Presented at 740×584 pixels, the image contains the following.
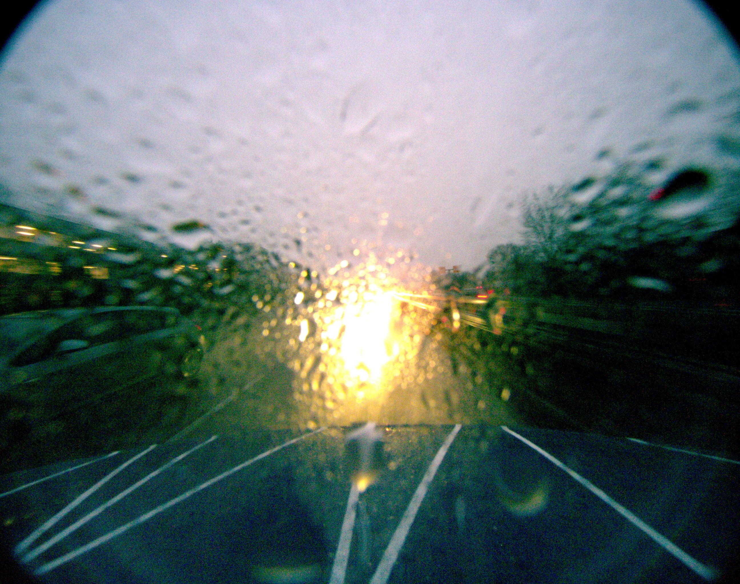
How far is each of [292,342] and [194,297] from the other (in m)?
26.4

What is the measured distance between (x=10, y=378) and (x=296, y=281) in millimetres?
65738

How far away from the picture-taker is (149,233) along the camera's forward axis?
27.2 meters

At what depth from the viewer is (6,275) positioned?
14.5 metres

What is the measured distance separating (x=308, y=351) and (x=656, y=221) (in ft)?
99.6

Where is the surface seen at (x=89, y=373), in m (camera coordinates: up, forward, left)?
(-0.99, 3.24, 3.52)

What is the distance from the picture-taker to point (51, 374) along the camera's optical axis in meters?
2.90

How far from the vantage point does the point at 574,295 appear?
93.4ft

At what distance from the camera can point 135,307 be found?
71.5ft

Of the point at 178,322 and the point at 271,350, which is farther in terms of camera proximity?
the point at 271,350

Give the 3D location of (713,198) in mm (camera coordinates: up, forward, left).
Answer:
(6288, 16867, -22193)

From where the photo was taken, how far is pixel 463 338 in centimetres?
850

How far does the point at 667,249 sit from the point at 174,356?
33.8m

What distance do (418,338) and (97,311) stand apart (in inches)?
936

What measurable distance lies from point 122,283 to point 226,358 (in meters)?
22.9

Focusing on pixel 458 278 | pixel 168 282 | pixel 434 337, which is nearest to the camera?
pixel 434 337

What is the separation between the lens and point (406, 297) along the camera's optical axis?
3254 cm

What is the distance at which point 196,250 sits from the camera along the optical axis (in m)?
27.6

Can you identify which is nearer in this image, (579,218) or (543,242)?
(579,218)

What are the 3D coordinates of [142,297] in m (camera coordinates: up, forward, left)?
(-0.30, 26.63, 23.41)

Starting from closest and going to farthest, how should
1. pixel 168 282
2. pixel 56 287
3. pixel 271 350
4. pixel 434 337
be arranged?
pixel 271 350 < pixel 434 337 < pixel 56 287 < pixel 168 282

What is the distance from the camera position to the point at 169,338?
181 inches

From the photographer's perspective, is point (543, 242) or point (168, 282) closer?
point (168, 282)
